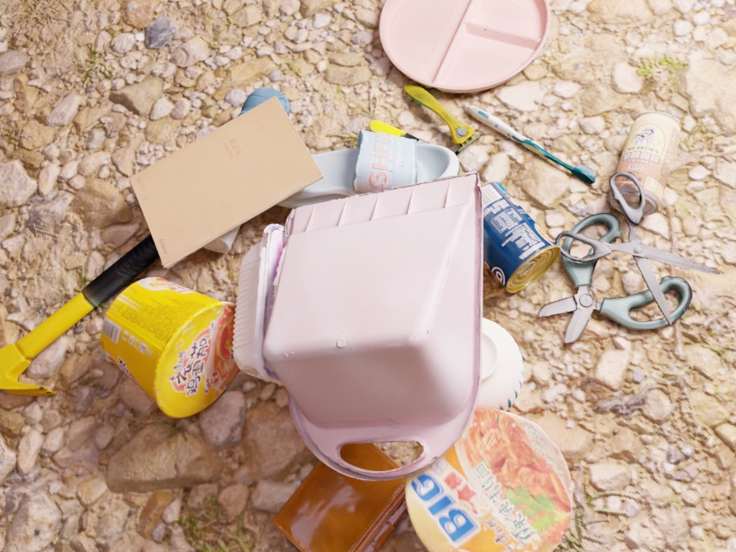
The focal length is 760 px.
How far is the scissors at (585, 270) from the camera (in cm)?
85.2
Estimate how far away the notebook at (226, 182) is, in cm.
90.8
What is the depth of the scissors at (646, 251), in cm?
83.4
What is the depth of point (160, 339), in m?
0.784
